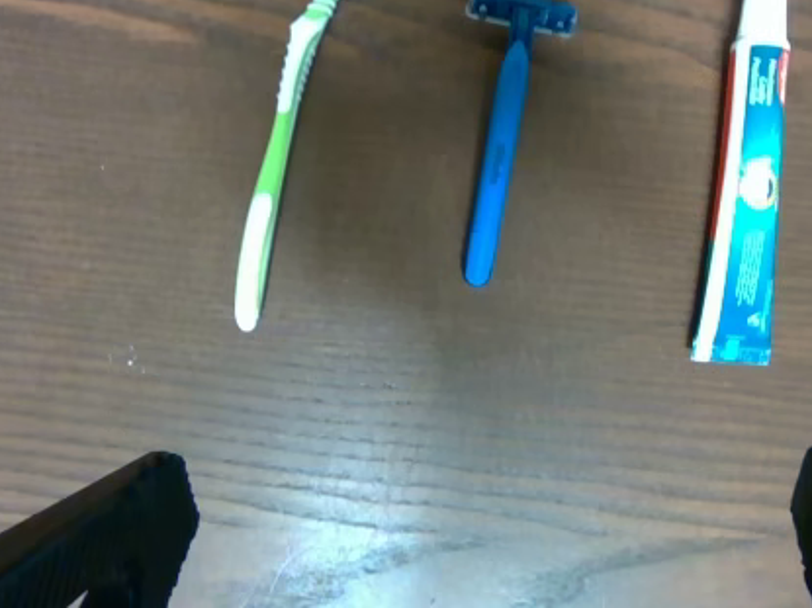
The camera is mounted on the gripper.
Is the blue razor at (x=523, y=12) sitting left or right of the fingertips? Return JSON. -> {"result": "right"}
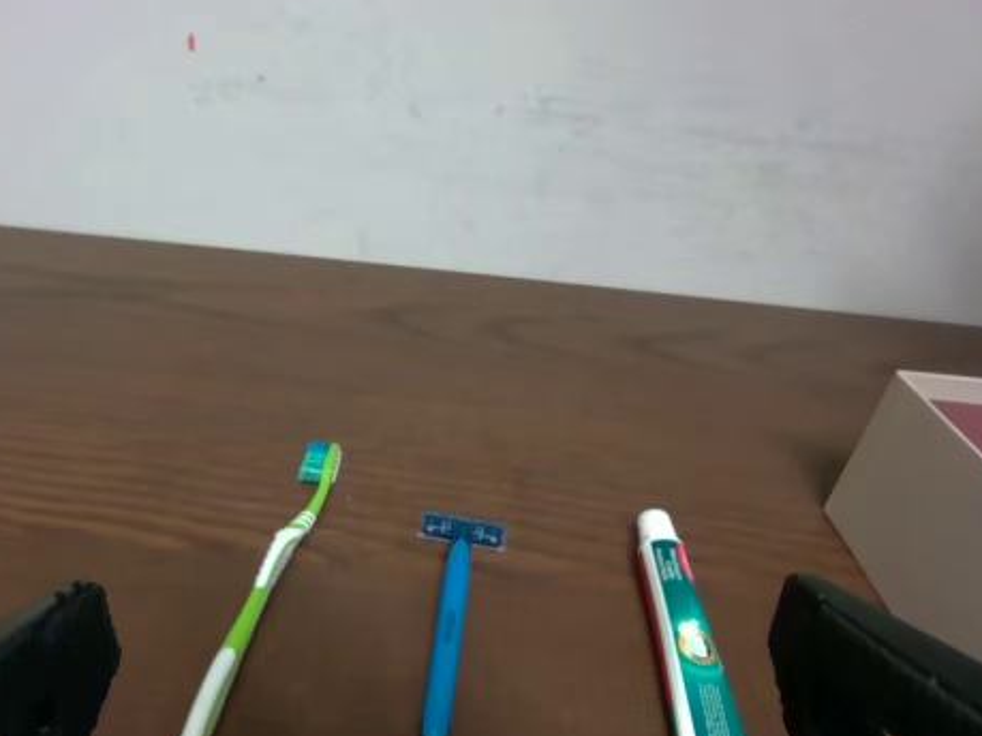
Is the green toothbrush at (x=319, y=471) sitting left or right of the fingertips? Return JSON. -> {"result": "left"}
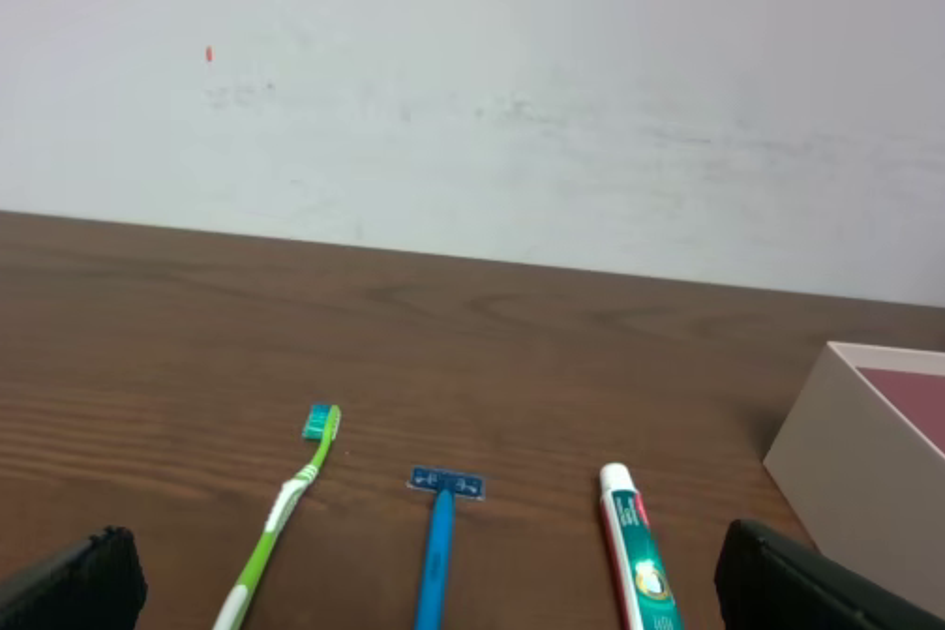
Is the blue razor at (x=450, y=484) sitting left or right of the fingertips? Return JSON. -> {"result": "right"}
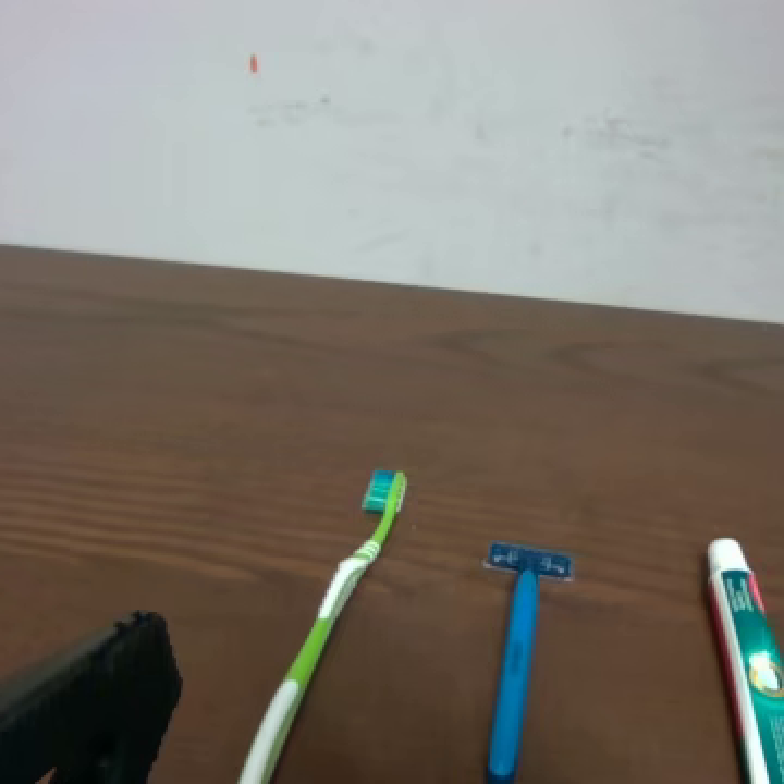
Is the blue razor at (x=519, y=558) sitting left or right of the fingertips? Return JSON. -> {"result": "right"}
